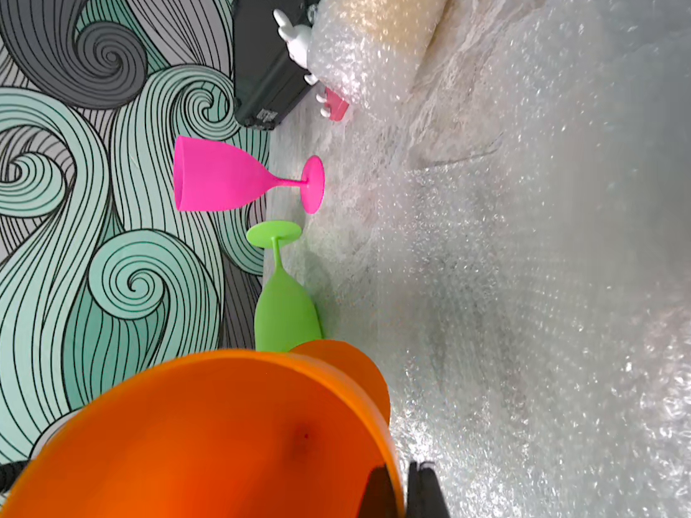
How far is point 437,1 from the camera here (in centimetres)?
33.6

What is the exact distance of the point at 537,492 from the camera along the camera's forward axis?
0.850 ft

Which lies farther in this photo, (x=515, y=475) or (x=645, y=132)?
(x=515, y=475)

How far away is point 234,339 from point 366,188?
1.597 feet

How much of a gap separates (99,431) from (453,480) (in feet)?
0.954

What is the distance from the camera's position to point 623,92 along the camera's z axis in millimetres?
218

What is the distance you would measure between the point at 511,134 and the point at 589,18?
0.078 metres

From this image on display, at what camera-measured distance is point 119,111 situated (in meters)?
0.704

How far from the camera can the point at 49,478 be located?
0.100 metres

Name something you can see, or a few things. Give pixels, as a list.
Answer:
- cup (188, 496)

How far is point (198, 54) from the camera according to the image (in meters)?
0.748

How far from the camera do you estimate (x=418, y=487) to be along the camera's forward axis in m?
0.083

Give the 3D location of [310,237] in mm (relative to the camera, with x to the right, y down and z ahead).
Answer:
(-42, -27, 560)

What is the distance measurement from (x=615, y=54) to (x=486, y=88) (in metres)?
0.097

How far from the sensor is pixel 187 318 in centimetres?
77.8

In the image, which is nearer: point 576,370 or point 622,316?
point 622,316

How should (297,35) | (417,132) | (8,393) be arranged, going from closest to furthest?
(417,132), (297,35), (8,393)

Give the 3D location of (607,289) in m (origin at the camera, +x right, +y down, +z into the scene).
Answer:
(0.150, 0.016, 0.223)
